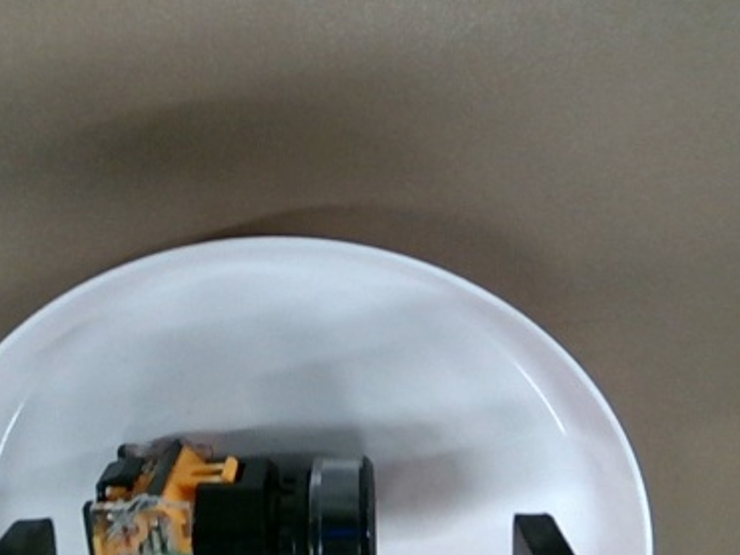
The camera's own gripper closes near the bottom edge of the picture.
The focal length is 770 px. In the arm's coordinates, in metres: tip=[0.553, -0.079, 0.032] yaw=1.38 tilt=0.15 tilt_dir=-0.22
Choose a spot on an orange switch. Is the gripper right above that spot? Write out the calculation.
Orange switch: pixel (234, 538)
Spot straight below the gripper: (293, 435)
Offset right in the image: about -0.013 m
Offset up in the image: about -0.013 m
Image right, in the arm's axes = (cos(yaw), sin(yaw)) = (cos(1.38), sin(1.38)) = (0.190, 0.982)
Image up, in the arm's axes = (-sin(yaw), cos(yaw)) = (-0.982, 0.190)
Move = offset right * image right + offset up * image up = -0.013 * (0.190, 0.982) + (-0.013) * (-0.982, 0.190) = (0.010, -0.015) m
Goal = tip + move = (0.553, -0.079) + (0.010, -0.015) = (0.563, -0.094) m
Length of the move = sqrt(0.010^2 + (-0.015)^2) = 0.018 m
Lined up (within 0.02 m)? 0.018 < 0.02, so yes
